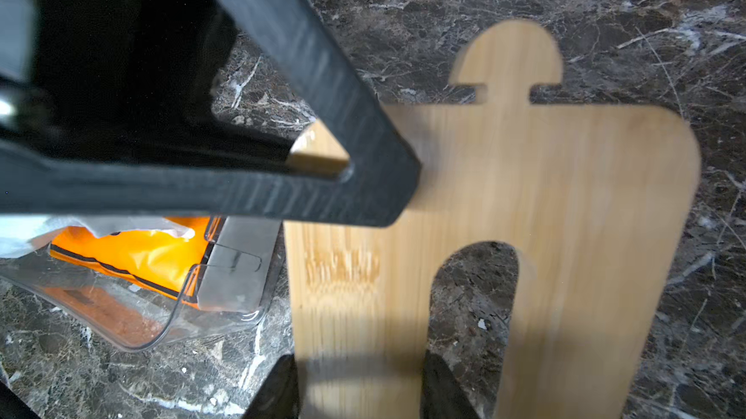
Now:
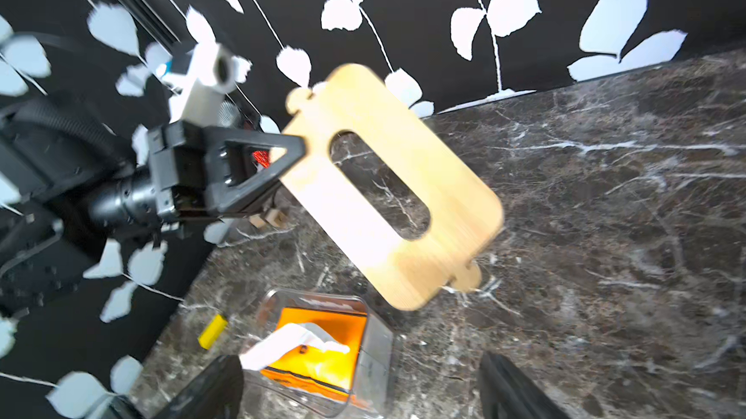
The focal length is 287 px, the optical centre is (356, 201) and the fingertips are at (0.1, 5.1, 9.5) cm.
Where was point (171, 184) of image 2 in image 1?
out of view
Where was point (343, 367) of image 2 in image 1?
[182, 260]
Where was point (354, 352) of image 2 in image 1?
[203, 240]
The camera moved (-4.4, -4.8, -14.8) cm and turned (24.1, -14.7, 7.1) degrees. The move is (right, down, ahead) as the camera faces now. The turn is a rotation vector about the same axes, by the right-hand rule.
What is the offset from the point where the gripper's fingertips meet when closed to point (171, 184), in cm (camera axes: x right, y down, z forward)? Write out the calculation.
Same point in image 1: out of view, so can't triangulate
Depth by eye ≈ 20.4 cm
Right of the camera = (x - centre x) · depth / focal length = (171 - 356) · 20.4 / 287 = -13.1 cm
Down from the camera = (y - centre y) · depth / focal length = (184 - 201) · 20.4 / 287 = -1.2 cm
From the fingertips = (right, down, depth) - fingertips = (-13.1, -1.2, 20.4) - (0.1, 5.1, 9.5) = (-13.2, -6.3, 10.9) cm
Is that point where the fingertips would close? no
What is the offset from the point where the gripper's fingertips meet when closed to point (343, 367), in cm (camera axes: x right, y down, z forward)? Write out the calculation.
Same point in image 1: (182, 260)
Lens distortion: small
Corrected for the turn = (182, 260) rotated by (-24.1, 14.7, -7.1) degrees = (264, 410)
Parallax in x = 264 - 343 = -79 px
Pixels from centre = 264 - 356 = -92 px
Depth = (focal length · move right - pixels from centre · move ahead) / parallax = (287 · (-4.4) - (-92) · (-14.8)) / (-79) = (-1262.8 - 1361.6) / (-79) = -2624.4 / (-79) = 33.2 cm
Right of the camera ≈ -1.5 cm
Down from the camera ≈ 17.9 cm
From the fingertips = (right, down, depth) - fingertips = (-1.5, 17.9, 33.2) - (0.1, 5.1, 9.5) = (-1.6, 12.8, 23.7) cm
Is that point where the fingertips would close? no
